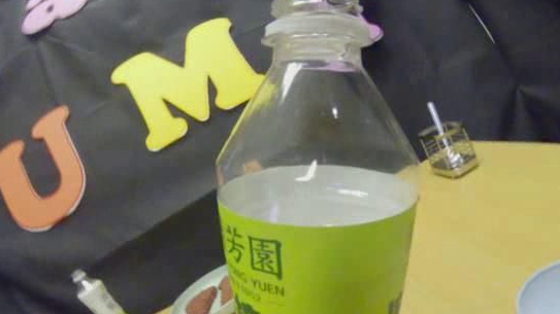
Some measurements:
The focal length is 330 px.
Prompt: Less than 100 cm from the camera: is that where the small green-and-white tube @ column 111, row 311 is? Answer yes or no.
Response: Yes

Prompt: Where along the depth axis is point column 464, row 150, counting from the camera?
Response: 56.6 cm

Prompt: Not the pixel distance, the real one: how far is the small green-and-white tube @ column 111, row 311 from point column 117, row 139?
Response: 44.4 cm

